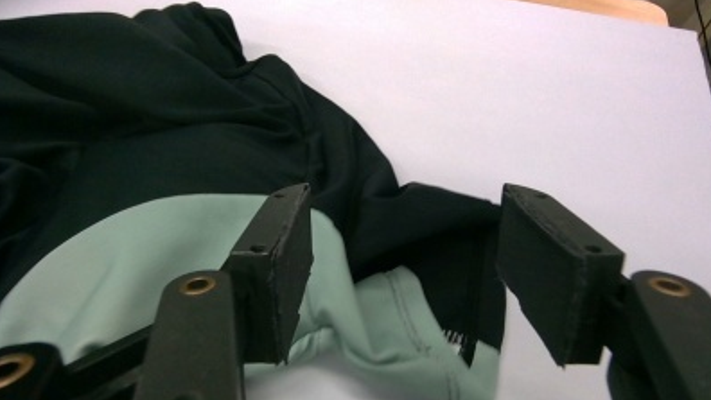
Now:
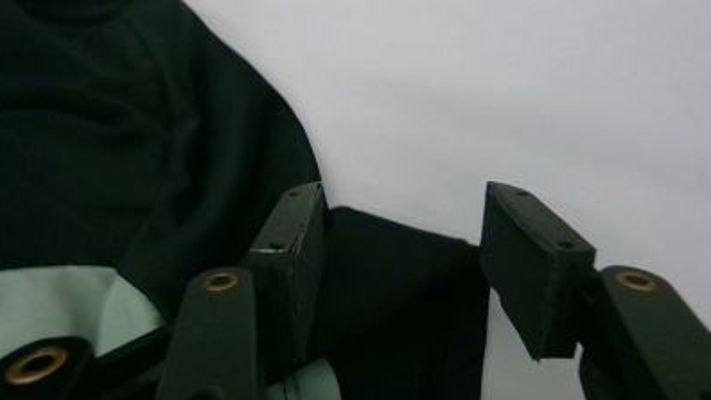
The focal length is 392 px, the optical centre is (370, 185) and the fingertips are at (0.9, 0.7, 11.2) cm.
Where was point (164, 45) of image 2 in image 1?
[291, 89]
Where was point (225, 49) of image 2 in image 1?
[318, 94]
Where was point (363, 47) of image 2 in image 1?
[407, 94]
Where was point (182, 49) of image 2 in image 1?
[300, 92]
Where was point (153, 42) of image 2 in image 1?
[283, 87]
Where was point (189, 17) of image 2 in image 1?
[294, 73]
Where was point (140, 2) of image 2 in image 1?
[264, 64]
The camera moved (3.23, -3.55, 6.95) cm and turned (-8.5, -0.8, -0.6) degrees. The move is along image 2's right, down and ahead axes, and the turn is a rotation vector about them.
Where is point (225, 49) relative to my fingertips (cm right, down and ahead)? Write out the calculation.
Match in image 1: (318, 94)
Lens distortion: small
Corrected for the turn = (318, 94) rotated by (8.5, 0.8, 0.6) degrees = (323, 30)
Shift in x = 323 - 225 = 98 px
Pixels from centre = 323 - 370 = -47 px
Depth = (focal length * move right - pixels from centre * move ahead) / shift = (392 * 3.23 - (-47) * 6.95) / 98 = (1266.16 - (-326.65)) / 98 = 1592.81 / 98 = 16.3 cm
Right of the camera = (x - centre x) * depth / focal length = (225 - 370) * 16.3 / 392 = -6.0 cm
Down from the camera = (y - centre y) * depth / focal length = (49 - 185) * 16.3 / 392 = -5.7 cm
From the fingertips = (right, down, depth) - fingertips = (-6.0, -5.7, 16.3) - (0.9, 0.7, 11.2) = (-6.9, -6.4, 5.1) cm
Between the fingers? no
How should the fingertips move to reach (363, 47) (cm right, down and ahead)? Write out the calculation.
Match in image 1: (407, 94)
Lens distortion: small
Corrected for the turn = (407, 94) rotated by (8.5, 0.8, 0.6) degrees = (416, 30)
Shift in x = 416 - 363 = 53 px
Pixels from centre = 416 - 370 = 46 px
Depth = (focal length * move right - pixels from centre * move ahead) / shift = (392 * 3.23 - 46 * 6.95) / 53 = (1266.16 - 319.7) / 53 = 946.46 / 53 = 17.9 cm
Right of the camera = (x - centre x) * depth / focal length = (363 - 370) * 17.9 / 392 = -0.3 cm
Down from the camera = (y - centre y) * depth / focal length = (47 - 185) * 17.9 / 392 = -6.3 cm
From the fingertips = (right, down, depth) - fingertips = (-0.3, -6.3, 17.9) - (0.9, 0.7, 11.2) = (-1.2, -7.0, 6.7) cm
Between the fingers? no
